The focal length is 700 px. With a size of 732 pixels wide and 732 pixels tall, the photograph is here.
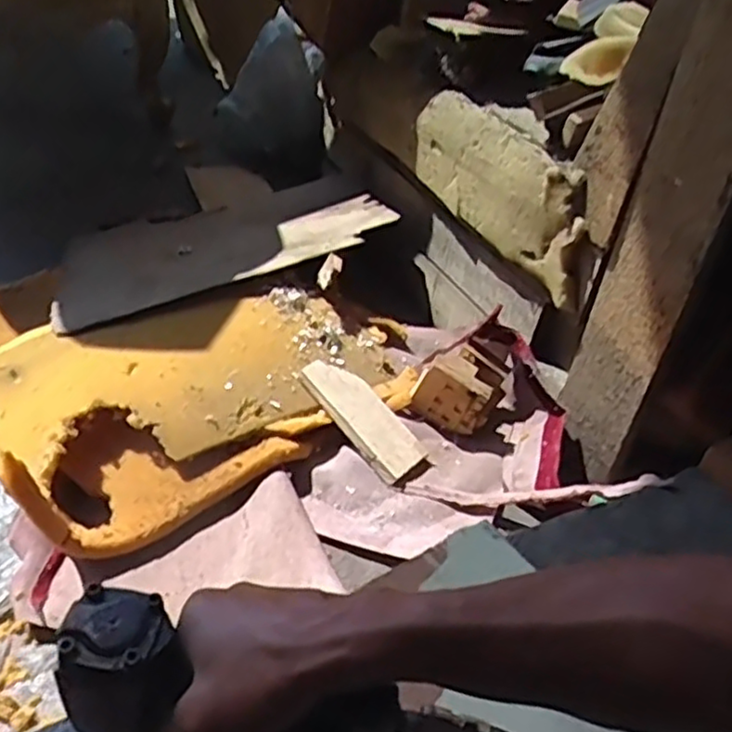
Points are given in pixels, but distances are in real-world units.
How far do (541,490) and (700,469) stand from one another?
16.1 cm

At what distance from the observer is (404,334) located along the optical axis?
101.9 centimetres

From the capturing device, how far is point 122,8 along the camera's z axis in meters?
1.308

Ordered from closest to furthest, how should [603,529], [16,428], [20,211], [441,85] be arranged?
[603,529], [16,428], [441,85], [20,211]

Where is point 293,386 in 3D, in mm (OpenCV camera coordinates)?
(-88, 25, 855)

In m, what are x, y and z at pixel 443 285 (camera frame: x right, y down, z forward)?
(0.113, -0.118, 1.024)

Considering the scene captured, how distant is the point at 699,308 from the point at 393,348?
0.400 metres

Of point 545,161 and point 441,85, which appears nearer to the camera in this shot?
point 545,161

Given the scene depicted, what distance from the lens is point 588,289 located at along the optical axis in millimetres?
780

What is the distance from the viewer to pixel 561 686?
0.322 metres

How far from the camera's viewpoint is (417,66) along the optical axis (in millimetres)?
928

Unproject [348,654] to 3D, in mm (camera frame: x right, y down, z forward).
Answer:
(-8, 132, 321)

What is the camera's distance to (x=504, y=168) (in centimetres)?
82.5

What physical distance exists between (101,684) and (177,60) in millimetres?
1764

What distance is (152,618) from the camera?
1.155 ft

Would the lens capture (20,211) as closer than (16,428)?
No

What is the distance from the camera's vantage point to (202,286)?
36.71 inches

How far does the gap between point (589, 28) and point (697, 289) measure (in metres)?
0.300

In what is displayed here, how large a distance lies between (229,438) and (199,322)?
182 mm

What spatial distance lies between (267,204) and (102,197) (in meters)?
0.307

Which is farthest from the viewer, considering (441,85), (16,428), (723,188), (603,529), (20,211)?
(20,211)

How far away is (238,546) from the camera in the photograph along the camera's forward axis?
726 mm

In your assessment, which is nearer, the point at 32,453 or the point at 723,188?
the point at 723,188
